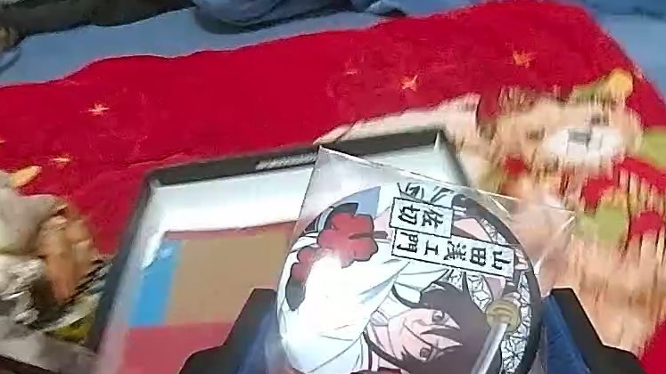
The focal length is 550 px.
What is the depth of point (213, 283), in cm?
30.5
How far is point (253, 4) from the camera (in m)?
0.688
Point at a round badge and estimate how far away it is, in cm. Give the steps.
Pixel: (407, 313)
Endpoints: (283, 269), (535, 347)
Size in the image = √((535 - 283)² + (347 - 269)²) = 264 px
Actual size ≈ 5.5 cm
Distance from the camera = focal length · actual size / size in the image = 550 · 5.5 / 264 = 11.5 cm
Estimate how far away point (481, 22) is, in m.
0.615
